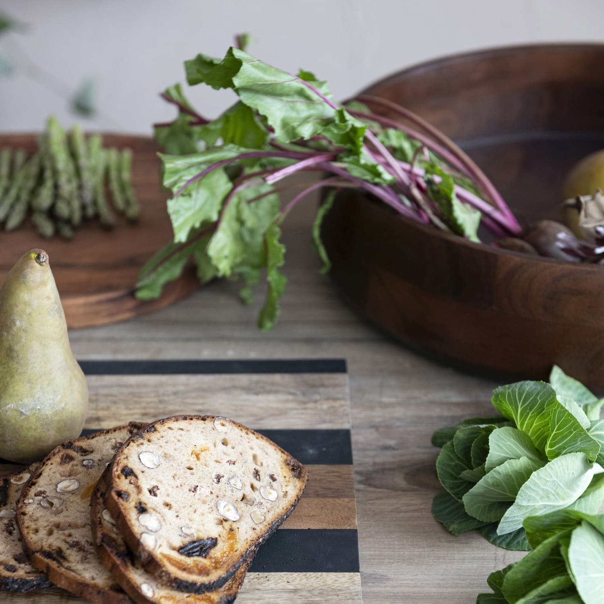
1. Tell me the distance from the viewpoint to the asparagus spear @ (63, 169). Use millimetres.
970 mm
2. Depth estimate for the point at (582, 288), please. Use millimetres.
687 mm
3. From the camera, how far is the point at (582, 324) in millimetres?
702 mm
4. farther from camera: the beet greens or the sliced toasted bread @ (201, 497)?
the beet greens
5. Find the distance between the point at (601, 383) and the camera. Use millimetres.
722 mm
